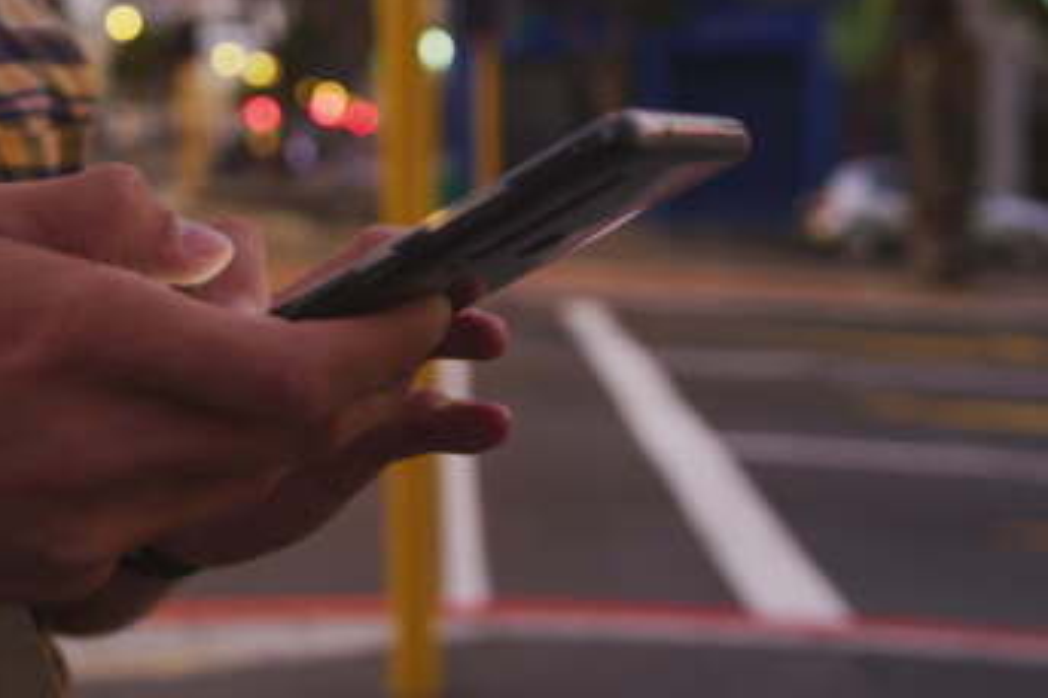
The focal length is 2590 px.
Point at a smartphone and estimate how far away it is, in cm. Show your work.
Location: (537, 208)
Edge pixels: (275, 312), (738, 123)
Size in the image = sqrt((738 - 275)**2 + (312 - 123)**2) = 500 px
Physical size ~ 11.5 cm
Depth = focal length * physical size / size in the image = 2590 * 11.5 / 500 = 59.6 cm
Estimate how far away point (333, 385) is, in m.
0.560
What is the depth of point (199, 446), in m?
0.557
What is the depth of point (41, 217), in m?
0.579
